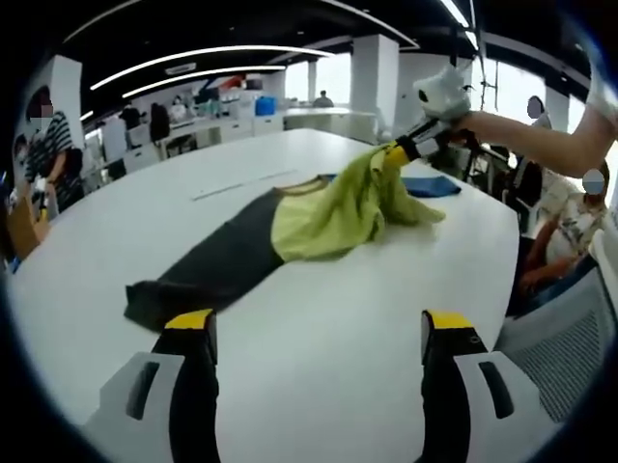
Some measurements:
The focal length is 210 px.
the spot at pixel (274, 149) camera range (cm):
74.4
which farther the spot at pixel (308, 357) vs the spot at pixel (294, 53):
spot at pixel (294, 53)
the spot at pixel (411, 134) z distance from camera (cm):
27.6
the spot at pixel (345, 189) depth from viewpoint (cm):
32.6
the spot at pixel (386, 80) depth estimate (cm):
328.2
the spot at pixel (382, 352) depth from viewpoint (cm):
16.7
